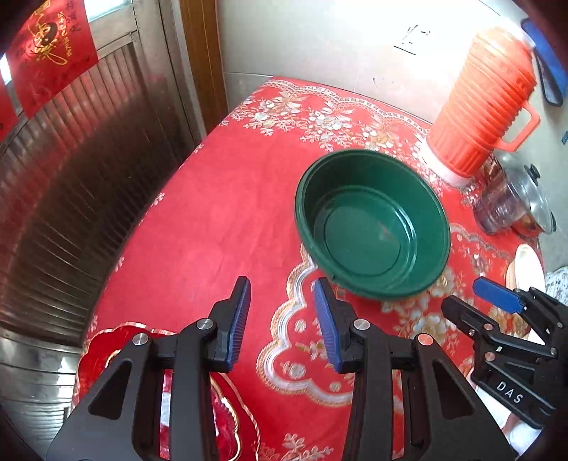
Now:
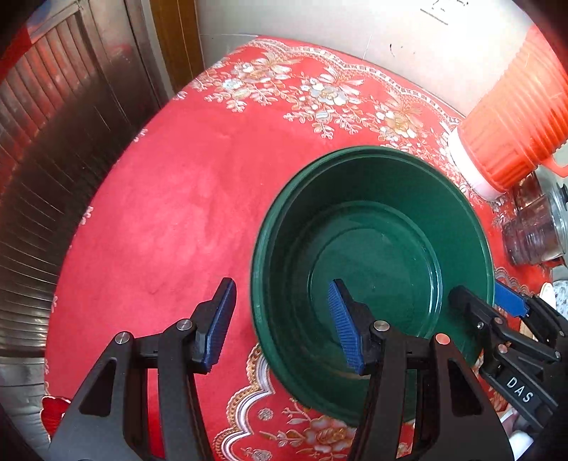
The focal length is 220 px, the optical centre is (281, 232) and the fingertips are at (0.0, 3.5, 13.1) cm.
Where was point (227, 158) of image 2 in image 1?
[265, 165]
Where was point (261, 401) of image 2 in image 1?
[297, 313]
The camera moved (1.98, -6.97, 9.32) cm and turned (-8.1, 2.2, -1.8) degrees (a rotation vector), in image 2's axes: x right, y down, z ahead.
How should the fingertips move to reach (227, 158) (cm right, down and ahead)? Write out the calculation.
In image 1: (265, 165)
Lens distortion: too large to triangulate
Depth: about 18.3 cm
Right of the camera: about -4.8 cm
Down from the camera: about -6.6 cm
Offset = (right, down, depth) - fingertips = (-4.8, -6.6, 18.3) - (0.0, 3.5, 13.1) = (-4.8, -10.1, 5.2) cm
Is that point where the fingertips would close? no
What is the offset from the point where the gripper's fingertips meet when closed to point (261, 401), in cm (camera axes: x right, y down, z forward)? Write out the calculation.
In image 1: (297, 313)
Lens distortion: too large to triangulate
Depth: about 12.2 cm
Right of the camera: about -1.4 cm
Down from the camera: about 12.1 cm
Offset = (right, down, depth) - fingertips = (-1.4, 12.1, 12.2) - (0.0, 3.5, 13.1) = (-1.4, 8.6, -0.9) cm
Is that point where the fingertips would close? no
